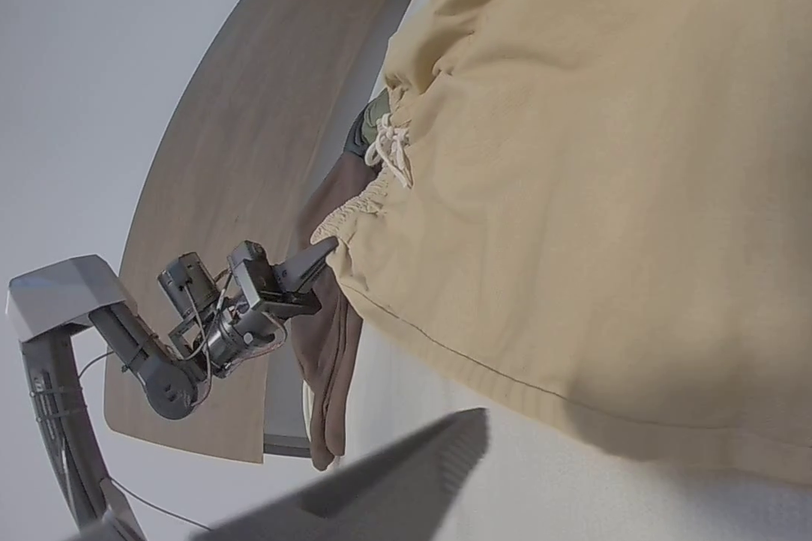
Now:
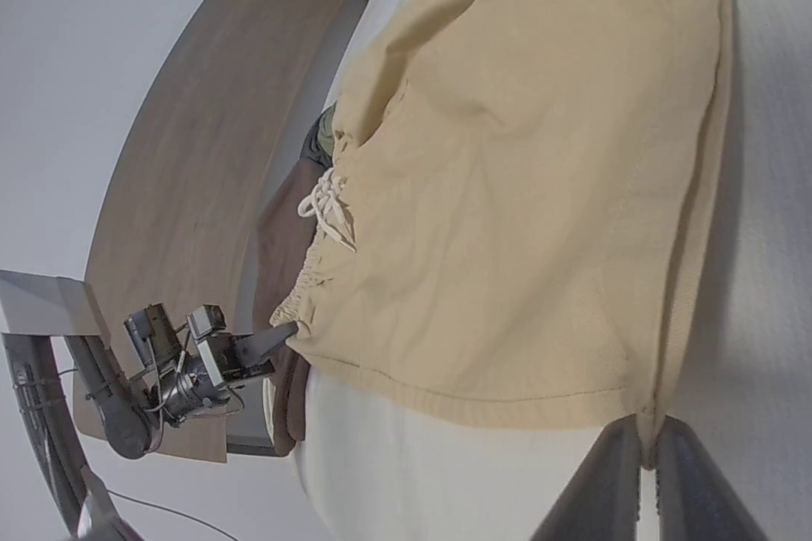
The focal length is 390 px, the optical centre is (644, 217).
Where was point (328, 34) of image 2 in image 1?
[373, 29]
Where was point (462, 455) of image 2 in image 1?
out of view
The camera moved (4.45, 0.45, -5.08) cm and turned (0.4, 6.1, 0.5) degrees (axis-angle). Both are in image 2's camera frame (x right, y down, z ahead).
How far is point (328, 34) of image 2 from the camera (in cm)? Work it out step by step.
Same point in image 1: (373, 29)
Lens distortion: too large to triangulate
Depth ≈ 90.3 cm
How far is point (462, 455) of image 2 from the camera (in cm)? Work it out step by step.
Same point in image 1: out of view, so can't triangulate
Depth ≈ 15.4 cm
